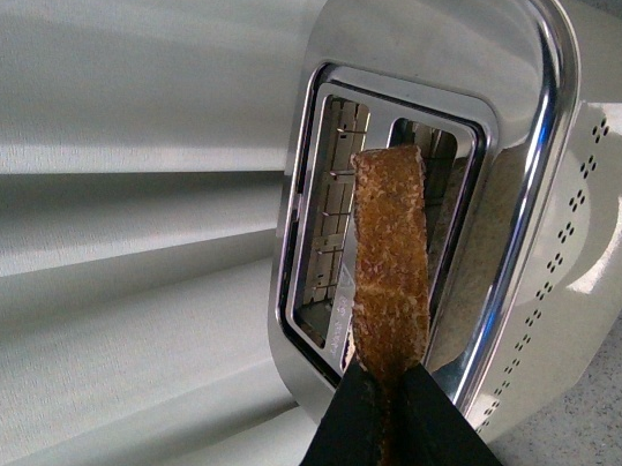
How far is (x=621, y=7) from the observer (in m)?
0.283

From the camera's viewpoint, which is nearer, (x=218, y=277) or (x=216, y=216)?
(x=216, y=216)

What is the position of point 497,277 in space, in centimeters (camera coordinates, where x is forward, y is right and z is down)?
(16.8, 7.0, 1.7)

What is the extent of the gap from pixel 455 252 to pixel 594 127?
0.217ft

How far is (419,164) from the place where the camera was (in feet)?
0.308

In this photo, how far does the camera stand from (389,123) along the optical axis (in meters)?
0.204

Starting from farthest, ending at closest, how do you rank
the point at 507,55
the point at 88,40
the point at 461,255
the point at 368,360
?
1. the point at 88,40
2. the point at 461,255
3. the point at 507,55
4. the point at 368,360

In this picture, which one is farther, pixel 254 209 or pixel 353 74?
pixel 254 209

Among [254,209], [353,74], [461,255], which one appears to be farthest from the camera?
[254,209]

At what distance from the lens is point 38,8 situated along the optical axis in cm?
27.6

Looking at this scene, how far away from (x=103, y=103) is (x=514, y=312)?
0.264m

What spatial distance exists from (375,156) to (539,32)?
3.65 inches

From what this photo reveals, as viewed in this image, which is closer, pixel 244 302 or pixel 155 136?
pixel 155 136

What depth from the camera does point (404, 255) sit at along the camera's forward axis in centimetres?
8.9

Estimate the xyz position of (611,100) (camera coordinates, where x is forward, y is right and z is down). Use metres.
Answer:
(0.163, 0.109, -0.048)

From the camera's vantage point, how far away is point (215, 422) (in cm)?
45.1

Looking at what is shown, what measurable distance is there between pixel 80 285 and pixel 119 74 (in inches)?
5.61

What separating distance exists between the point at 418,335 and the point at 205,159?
10.25 inches

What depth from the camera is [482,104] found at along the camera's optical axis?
0.539 feet

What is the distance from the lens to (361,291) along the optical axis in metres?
0.088

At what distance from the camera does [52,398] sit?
294 mm

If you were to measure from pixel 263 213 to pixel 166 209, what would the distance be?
0.232 ft

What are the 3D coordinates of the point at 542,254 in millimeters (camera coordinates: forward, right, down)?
(172, 89, 8)
